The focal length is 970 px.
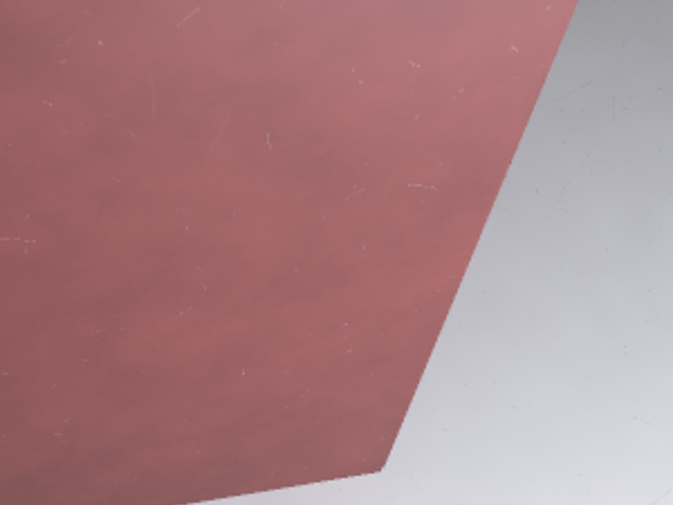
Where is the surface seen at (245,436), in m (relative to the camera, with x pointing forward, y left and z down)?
(0.584, 0.055, 0.112)

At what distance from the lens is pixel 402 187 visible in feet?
1.410

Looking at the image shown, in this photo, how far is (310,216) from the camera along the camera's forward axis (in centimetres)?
42.8

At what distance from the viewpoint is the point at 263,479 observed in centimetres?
64.1

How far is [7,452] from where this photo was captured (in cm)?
52.4

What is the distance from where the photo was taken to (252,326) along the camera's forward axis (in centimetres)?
48.7

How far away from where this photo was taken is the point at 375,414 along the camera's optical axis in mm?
604

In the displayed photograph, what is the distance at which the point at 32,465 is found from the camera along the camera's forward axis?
544 millimetres

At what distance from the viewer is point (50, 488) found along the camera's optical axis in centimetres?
57.3

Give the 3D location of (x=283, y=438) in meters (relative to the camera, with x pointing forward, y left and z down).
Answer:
(0.600, 0.032, 0.116)

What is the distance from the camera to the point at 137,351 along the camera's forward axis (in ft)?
1.565
